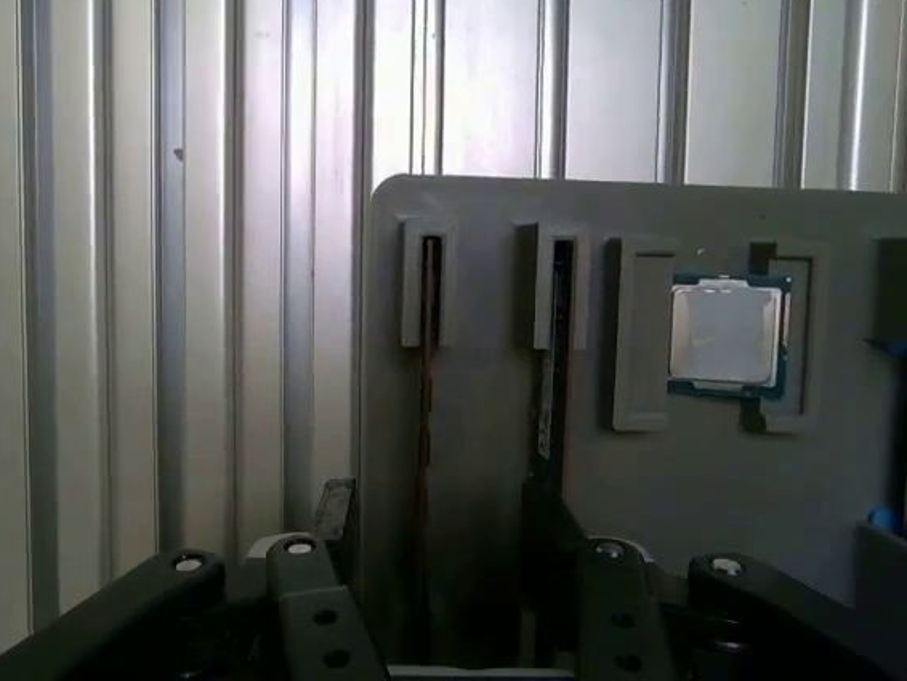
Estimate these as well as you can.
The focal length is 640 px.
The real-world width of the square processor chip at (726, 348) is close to 3 centimetres.
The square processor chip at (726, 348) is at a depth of 19 centimetres.
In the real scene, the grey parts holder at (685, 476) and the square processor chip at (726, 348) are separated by 4 centimetres, point to point.
